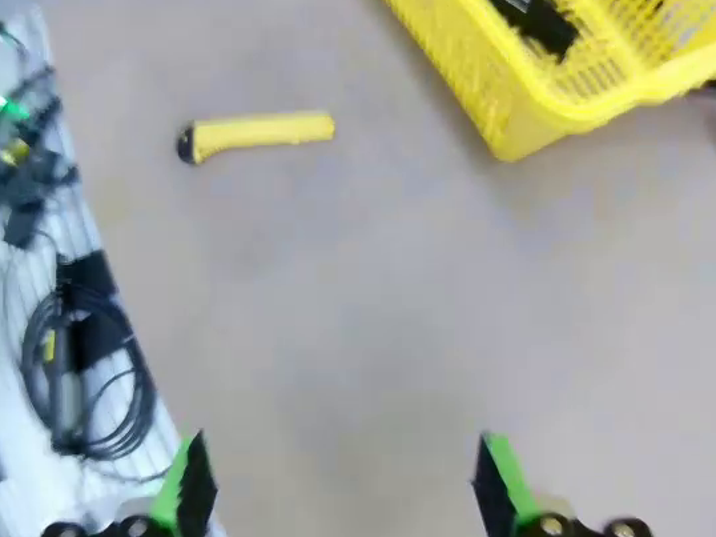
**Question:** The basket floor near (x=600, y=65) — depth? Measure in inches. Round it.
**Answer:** Approx. 16 in

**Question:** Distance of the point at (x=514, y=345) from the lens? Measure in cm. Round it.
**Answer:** Approx. 39 cm

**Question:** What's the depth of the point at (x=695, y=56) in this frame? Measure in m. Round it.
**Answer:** Approx. 0.21 m

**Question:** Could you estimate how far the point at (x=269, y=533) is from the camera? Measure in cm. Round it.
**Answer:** Approx. 39 cm

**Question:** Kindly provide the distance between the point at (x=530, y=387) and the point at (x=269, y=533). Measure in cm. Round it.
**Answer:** Approx. 26 cm

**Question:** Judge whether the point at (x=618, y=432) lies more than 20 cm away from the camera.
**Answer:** Yes

